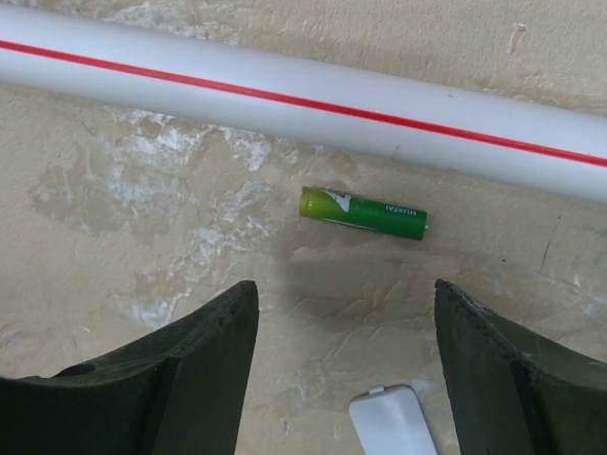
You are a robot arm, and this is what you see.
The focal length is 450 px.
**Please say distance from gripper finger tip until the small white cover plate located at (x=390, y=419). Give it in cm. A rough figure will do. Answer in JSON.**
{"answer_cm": 6}

